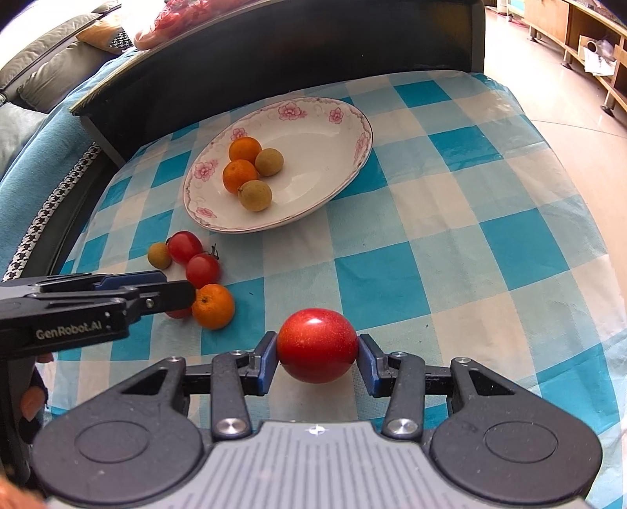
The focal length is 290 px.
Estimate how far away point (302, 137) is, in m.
0.279
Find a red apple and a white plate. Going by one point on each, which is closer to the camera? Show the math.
Red apple: at (316, 342), depth ≈ 12.0 cm
White plate: at (323, 138), depth ≈ 26.8 cm
Depths: 12.0 < 26.8
Closer: red apple
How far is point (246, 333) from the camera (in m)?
0.204
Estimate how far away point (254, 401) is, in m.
0.177
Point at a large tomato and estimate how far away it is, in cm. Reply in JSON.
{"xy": [183, 244], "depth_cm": 23.3}
